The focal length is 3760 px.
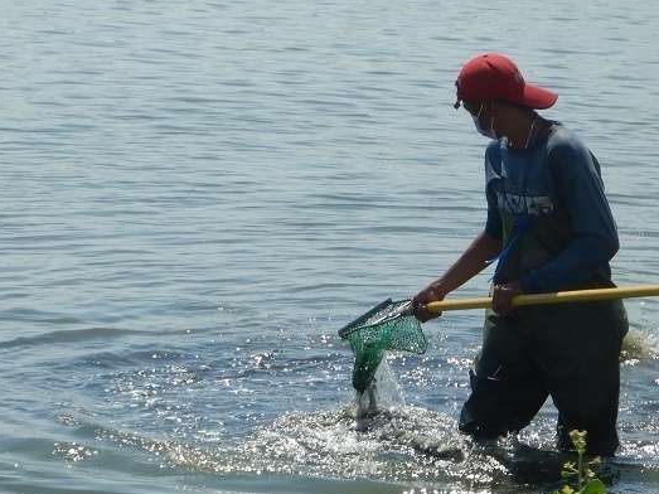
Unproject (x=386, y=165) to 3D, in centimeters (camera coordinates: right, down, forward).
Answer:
(41, -59, 2740)

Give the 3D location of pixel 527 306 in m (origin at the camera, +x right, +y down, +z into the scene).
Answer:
(0.75, 0.23, 14.30)

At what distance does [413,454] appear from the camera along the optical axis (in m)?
15.3

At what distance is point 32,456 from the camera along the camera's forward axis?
15.1 metres

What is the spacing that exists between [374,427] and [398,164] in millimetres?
11697

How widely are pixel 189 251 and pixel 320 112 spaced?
9318 mm

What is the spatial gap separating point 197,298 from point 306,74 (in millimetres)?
15221

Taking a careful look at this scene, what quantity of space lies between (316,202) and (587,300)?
11.0 m

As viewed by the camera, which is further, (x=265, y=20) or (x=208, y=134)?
(x=265, y=20)

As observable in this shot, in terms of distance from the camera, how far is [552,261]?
13910 mm

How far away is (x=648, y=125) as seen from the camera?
99.7 ft

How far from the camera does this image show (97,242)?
2261cm

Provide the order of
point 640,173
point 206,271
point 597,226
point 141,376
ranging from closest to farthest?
point 597,226 → point 141,376 → point 206,271 → point 640,173

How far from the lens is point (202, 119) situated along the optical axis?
3108 centimetres

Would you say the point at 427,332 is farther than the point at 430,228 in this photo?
No

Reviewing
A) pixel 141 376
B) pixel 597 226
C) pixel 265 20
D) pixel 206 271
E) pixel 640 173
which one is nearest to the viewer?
pixel 597 226

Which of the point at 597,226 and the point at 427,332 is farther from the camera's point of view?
the point at 427,332

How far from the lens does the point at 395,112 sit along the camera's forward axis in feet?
104

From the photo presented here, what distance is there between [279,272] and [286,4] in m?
23.6

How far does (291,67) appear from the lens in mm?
36156

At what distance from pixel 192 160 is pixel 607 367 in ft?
44.5

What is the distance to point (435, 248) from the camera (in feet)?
73.8

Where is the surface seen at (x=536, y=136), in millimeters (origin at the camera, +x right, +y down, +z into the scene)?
(758, -405, 13851)
